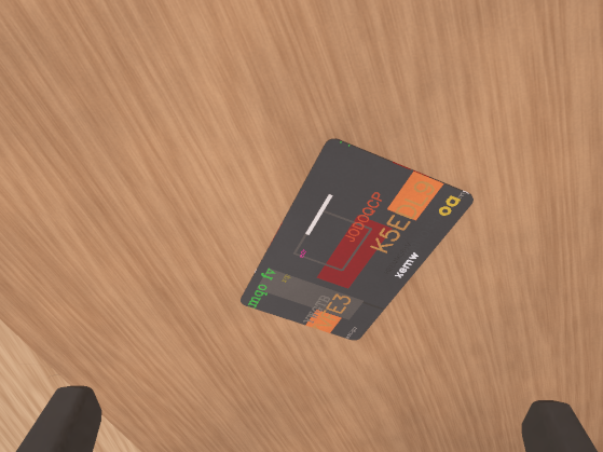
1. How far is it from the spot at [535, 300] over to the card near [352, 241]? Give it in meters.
about 0.078 meters
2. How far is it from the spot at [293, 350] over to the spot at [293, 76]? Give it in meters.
about 0.128 meters
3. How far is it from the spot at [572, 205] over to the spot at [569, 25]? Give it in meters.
about 0.062 meters
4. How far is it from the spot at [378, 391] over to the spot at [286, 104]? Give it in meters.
about 0.153 meters
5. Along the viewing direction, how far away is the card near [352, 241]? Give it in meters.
about 0.199 meters
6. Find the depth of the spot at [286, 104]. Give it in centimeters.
about 16.6 centimeters
